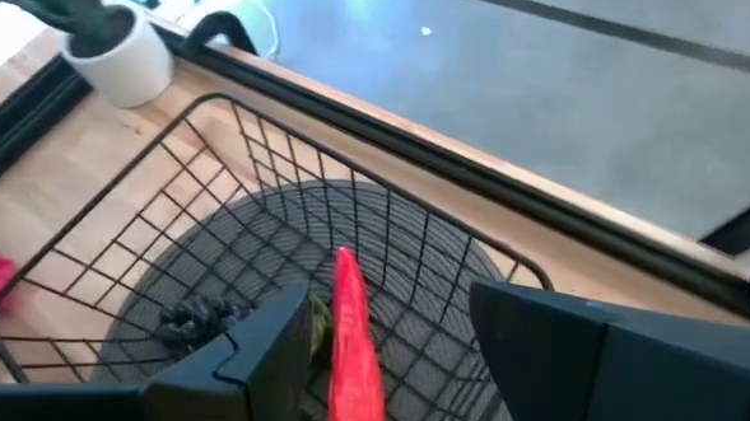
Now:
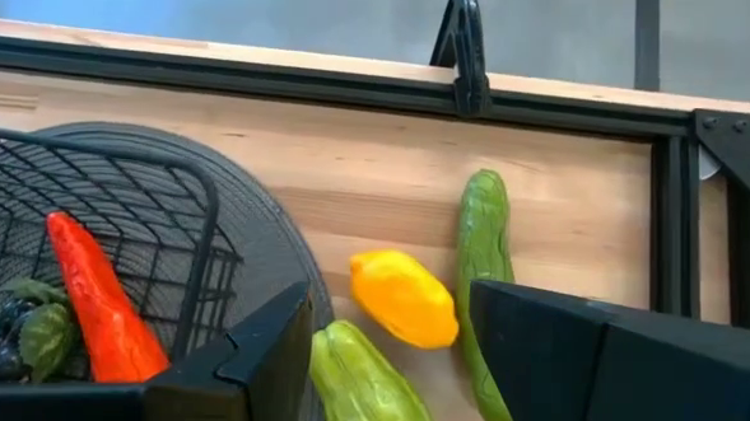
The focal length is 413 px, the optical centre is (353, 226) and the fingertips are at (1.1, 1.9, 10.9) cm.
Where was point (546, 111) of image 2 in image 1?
out of view
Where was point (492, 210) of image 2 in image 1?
out of view
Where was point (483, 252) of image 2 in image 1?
out of view
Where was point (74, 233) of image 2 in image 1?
[355, 270]
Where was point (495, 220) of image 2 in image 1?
out of view
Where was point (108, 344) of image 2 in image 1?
[354, 375]
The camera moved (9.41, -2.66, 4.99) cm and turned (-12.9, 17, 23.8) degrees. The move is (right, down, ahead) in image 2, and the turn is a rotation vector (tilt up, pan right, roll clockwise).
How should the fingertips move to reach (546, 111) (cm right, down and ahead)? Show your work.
In image 1: out of view, so can't triangulate
Depth by eye ≈ 29.6 cm
Right of the camera ≈ 14.0 cm
Down from the camera ≈ -8.3 cm
From the fingertips = (right, down, depth) - fingertips = (14.0, -8.3, 29.6) - (1.1, 1.9, 10.9) = (12.9, -10.2, 18.7) cm
Would the fingertips close on that exact spot? no
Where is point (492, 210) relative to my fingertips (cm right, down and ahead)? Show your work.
In image 1: out of view, so can't triangulate
Depth by eye ≈ 27.0 cm
Right of the camera = (x - centre x) · depth / focal length = (492 - 353) · 27.0 / 413 = 9.1 cm
Down from the camera = (y - centre y) · depth / focal length = (210 - 226) · 27.0 / 413 = -1.0 cm
From the fingertips = (right, down, depth) - fingertips = (9.1, -1.0, 27.0) - (1.1, 1.9, 10.9) = (8.0, -2.9, 16.1) cm
Would the fingertips close on that exact spot? no
